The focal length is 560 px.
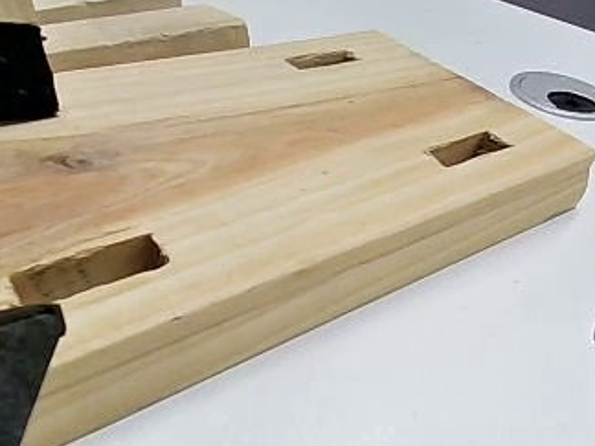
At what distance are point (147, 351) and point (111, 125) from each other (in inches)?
3.53

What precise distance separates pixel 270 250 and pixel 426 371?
5.6 centimetres

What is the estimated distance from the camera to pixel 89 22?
0.271 m

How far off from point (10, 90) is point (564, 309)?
0.619ft

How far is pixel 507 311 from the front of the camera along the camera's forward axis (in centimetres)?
17.3

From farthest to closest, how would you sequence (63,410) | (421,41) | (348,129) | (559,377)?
(421,41) > (348,129) > (559,377) > (63,410)

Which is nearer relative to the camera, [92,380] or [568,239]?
[92,380]

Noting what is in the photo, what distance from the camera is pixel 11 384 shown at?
84 millimetres

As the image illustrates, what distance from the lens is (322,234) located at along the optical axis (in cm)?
15.6

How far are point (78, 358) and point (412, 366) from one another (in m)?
0.086

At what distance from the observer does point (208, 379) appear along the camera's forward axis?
144 mm

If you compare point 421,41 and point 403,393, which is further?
point 421,41

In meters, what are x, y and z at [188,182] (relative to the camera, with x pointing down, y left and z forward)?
(-0.012, 0.032, 0.170)

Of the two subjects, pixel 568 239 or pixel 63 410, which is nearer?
pixel 63 410

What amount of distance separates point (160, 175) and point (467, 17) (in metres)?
0.315

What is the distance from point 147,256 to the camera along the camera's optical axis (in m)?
0.150

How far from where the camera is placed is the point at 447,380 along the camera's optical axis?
0.489 feet

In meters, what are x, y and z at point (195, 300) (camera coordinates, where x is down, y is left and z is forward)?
(0.019, 0.024, 0.133)

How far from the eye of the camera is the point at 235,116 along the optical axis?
0.668 ft

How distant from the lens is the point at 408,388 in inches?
5.76

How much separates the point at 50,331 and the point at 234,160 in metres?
0.100

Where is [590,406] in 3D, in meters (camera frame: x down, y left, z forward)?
(0.051, -0.081, 0.145)

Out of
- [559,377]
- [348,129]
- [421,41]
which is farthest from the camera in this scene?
[421,41]
